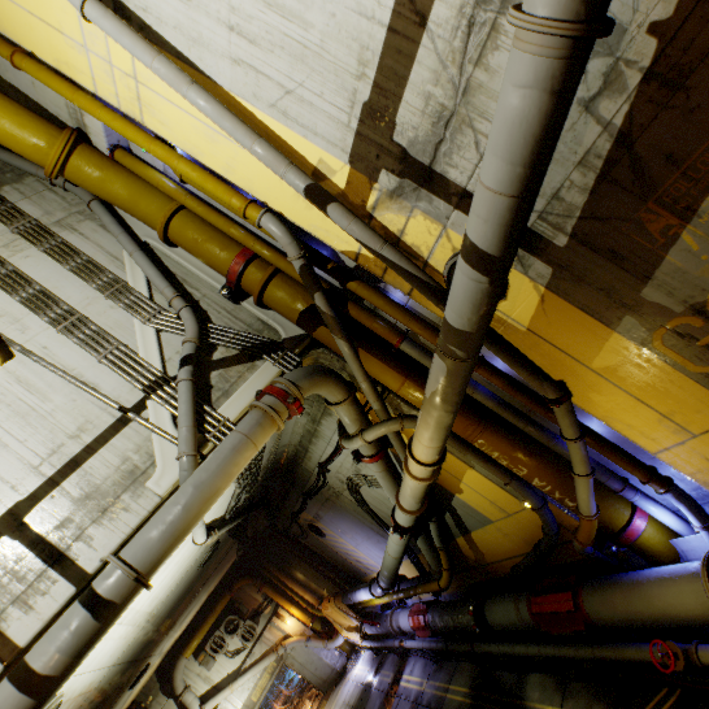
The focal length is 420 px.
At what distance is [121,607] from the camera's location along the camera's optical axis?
4888 millimetres

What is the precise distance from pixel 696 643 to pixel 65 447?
8.89m

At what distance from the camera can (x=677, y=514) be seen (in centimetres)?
635

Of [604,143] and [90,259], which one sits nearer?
[604,143]

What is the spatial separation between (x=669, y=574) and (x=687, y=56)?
20.7ft

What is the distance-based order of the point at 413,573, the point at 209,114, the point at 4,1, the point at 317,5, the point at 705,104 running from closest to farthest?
the point at 705,104 < the point at 317,5 < the point at 209,114 < the point at 4,1 < the point at 413,573

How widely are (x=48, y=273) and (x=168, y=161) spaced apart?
10.3 feet

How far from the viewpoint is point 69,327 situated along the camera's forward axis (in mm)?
6842

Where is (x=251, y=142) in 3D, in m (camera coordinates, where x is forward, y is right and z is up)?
(5.04, -1.25, 2.59)

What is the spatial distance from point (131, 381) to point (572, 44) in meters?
6.75

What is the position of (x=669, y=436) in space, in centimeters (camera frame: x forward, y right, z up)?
(525, 410, -107)

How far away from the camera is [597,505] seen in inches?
245

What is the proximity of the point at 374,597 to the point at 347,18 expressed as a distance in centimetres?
1475

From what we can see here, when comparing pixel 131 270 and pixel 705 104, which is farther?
pixel 131 270

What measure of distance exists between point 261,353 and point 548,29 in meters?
6.12

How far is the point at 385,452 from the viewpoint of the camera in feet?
27.8

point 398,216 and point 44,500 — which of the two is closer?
point 398,216

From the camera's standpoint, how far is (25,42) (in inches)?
267

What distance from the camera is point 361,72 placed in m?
4.30

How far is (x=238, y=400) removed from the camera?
692 cm

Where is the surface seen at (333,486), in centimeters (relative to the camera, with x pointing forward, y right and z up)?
(1271, -62, -396)

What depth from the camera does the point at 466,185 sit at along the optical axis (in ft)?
14.7

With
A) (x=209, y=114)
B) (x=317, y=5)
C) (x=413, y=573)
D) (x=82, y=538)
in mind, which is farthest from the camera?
(x=413, y=573)
